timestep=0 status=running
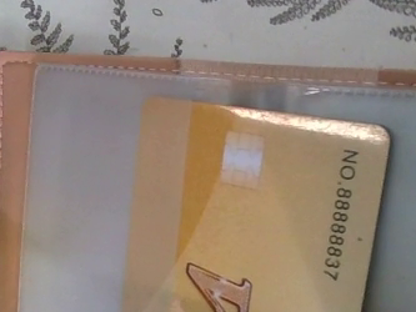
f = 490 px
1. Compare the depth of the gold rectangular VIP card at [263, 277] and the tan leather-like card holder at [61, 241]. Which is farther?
the tan leather-like card holder
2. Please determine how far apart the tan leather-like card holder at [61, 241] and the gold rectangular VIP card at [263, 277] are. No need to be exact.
61 mm
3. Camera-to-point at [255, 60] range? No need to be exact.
109 mm
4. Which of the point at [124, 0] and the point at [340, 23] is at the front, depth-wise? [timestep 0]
the point at [340, 23]
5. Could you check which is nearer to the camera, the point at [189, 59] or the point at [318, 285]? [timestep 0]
the point at [318, 285]
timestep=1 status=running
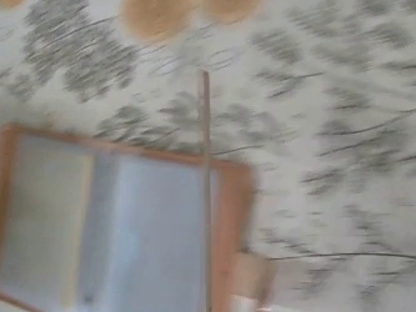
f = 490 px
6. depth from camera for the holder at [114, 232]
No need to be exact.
261 mm
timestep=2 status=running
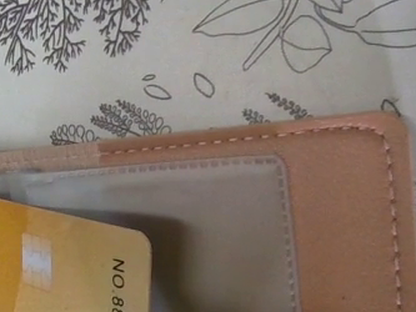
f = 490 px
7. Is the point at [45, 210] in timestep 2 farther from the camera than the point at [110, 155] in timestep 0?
no
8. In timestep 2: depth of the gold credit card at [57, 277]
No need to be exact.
101 mm
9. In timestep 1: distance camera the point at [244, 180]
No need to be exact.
233 mm
